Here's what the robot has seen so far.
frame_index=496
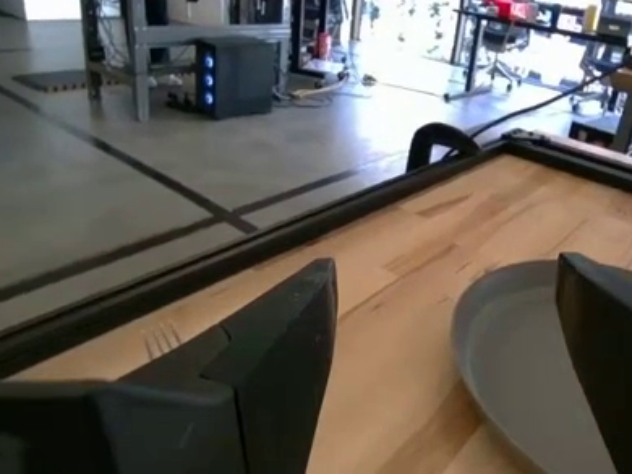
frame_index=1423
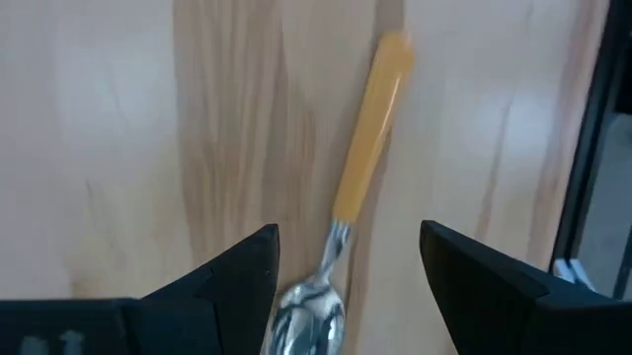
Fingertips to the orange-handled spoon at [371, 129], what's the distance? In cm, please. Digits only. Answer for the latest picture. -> 7.7
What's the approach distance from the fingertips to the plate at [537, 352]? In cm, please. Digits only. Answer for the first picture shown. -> 22.3
